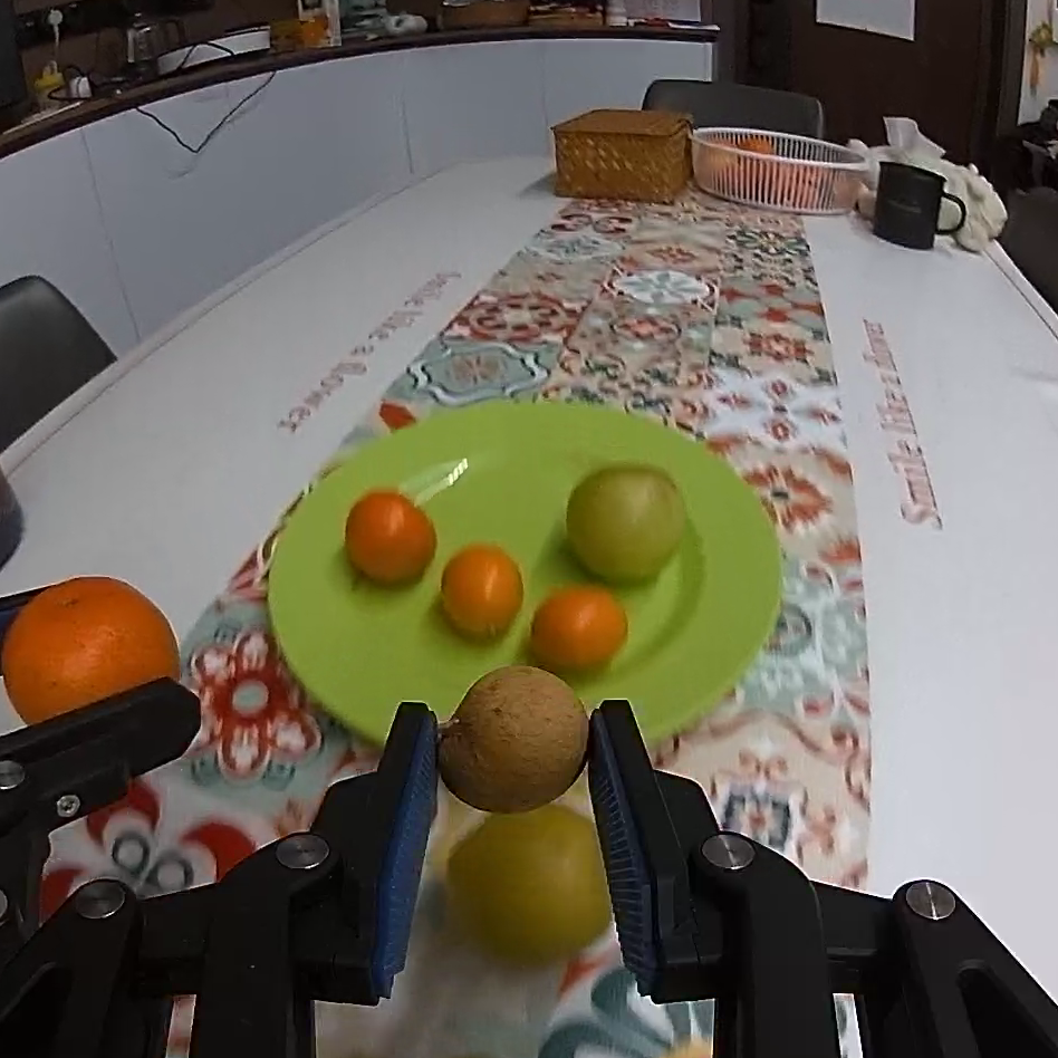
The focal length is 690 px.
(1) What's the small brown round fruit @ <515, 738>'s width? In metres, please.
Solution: about 0.024 metres
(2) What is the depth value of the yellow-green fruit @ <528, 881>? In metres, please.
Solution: about 0.162 metres
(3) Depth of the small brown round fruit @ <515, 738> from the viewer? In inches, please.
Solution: about 4.4 inches
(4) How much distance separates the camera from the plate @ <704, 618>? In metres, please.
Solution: about 0.263 metres
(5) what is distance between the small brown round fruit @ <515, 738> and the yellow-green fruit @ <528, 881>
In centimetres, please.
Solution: about 7.5 centimetres
